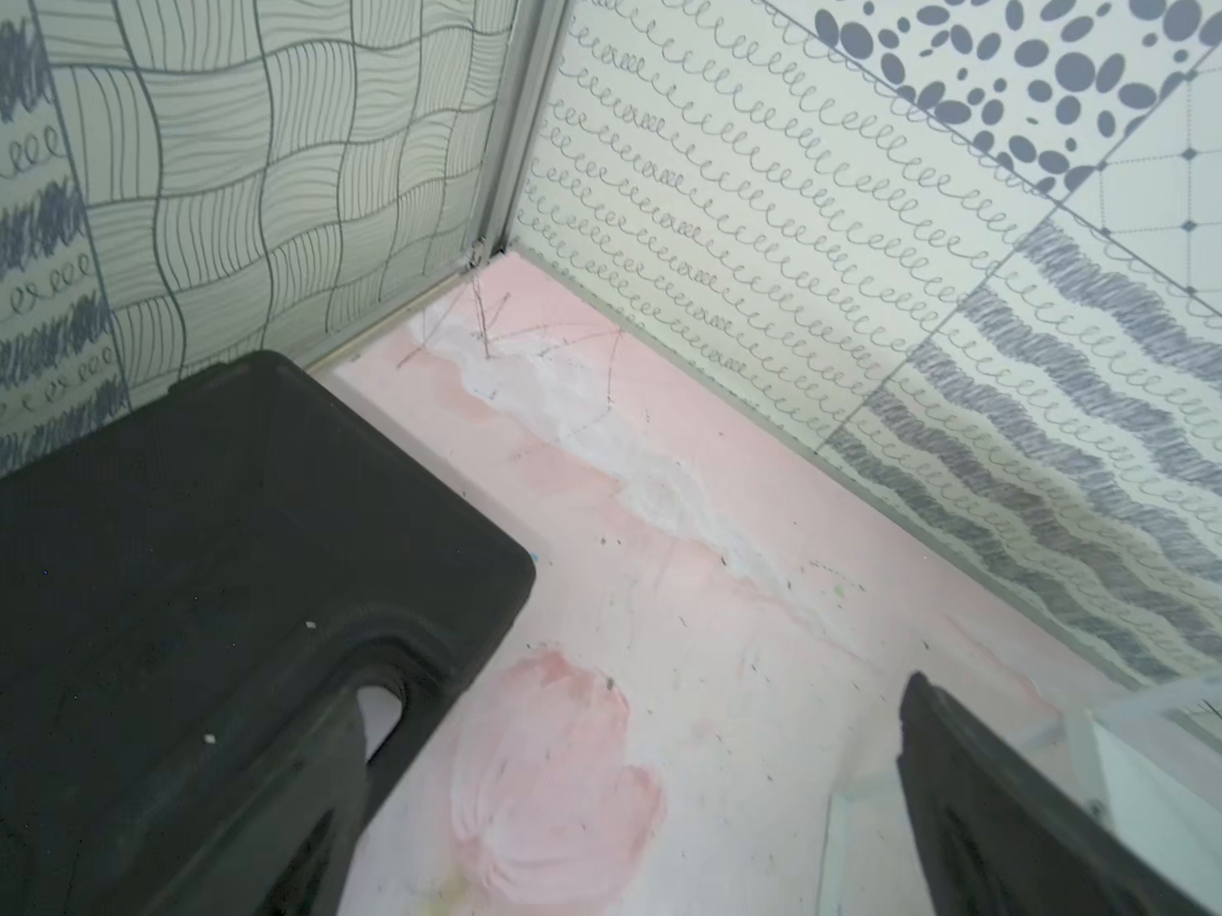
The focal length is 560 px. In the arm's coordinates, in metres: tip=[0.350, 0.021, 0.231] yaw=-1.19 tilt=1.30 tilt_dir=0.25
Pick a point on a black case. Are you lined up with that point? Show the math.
Black case: pixel (154, 567)
Spot straight below the gripper: (423, 894)
Error right in the image ≈ -0.130 m
Error up in the image ≈ 0.078 m
Image right, in the arm's axes = (cos(yaw), sin(yaw)) = (cos(-1.19), sin(-1.19)) = (0.372, -0.928)
Image up, in the arm's axes = (-sin(yaw), cos(yaw)) = (0.928, 0.372)
Move = error right × image right + error up × image up = -0.130 × (0.372, -0.928) + 0.078 × (0.928, 0.372) = (0.024, 0.150) m
Goal = tip + move = (0.350, 0.021) + (0.024, 0.150) = (0.374, 0.171) m
Distance to move = √(0.024² + 0.150²) = 0.152 m
Lined up (within 0.02 m)? 0.152 ≥ 0.02, so no
